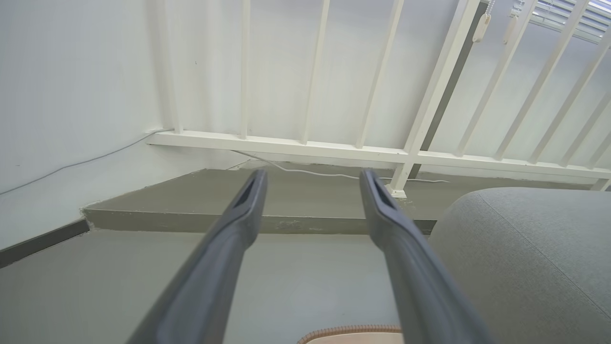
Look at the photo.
the spot at pixel <506, 309> depth (centimeters)	41.4
camera-to-spot at pixel <61, 204> distance (centimeters)	58.1
lens-to-spot at pixel <181, 120> distance (centimeters)	71.7
farther item, the spot at pixel <263, 315> vs the spot at pixel <175, 194>	spot at pixel <175, 194>
farther item, the spot at pixel <258, 269> vs the spot at pixel <300, 36>	spot at pixel <300, 36>
